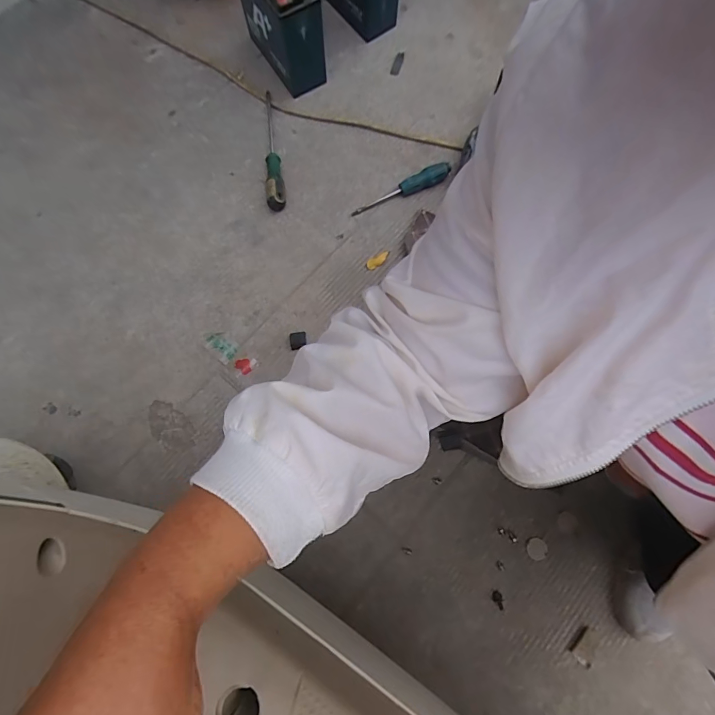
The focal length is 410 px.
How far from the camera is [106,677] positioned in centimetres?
14.3

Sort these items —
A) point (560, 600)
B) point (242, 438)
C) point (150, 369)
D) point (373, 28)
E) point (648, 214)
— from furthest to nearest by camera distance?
point (373, 28) → point (150, 369) → point (560, 600) → point (242, 438) → point (648, 214)

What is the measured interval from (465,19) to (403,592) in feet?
3.663

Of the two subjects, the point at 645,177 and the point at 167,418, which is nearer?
the point at 645,177

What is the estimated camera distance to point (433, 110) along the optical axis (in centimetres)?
81.9

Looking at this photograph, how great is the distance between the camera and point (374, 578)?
0.600 metres

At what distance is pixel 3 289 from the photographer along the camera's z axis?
710 mm

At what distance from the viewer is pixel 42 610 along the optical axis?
251 mm

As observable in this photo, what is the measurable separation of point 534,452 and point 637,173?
0.571 feet

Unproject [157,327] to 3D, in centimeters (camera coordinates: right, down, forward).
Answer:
(-34.1, -5.1, 70.0)

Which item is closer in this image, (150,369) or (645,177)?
(645,177)

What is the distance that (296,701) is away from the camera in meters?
0.290

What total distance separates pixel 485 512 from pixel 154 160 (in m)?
0.851

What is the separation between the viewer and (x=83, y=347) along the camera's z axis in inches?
27.30

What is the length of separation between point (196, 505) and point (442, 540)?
51.8 cm

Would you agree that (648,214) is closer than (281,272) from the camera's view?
Yes

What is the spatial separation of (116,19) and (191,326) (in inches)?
27.46

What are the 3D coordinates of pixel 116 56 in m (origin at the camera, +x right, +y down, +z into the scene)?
(-0.490, -0.613, 0.835)

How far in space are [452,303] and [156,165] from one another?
0.762 meters

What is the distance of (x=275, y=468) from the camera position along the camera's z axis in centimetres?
20.7

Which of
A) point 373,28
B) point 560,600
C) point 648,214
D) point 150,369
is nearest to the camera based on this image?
point 648,214

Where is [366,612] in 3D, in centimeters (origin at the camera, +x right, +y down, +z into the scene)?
(1.2, 36.6, 58.8)

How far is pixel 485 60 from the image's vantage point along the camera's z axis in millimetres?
856
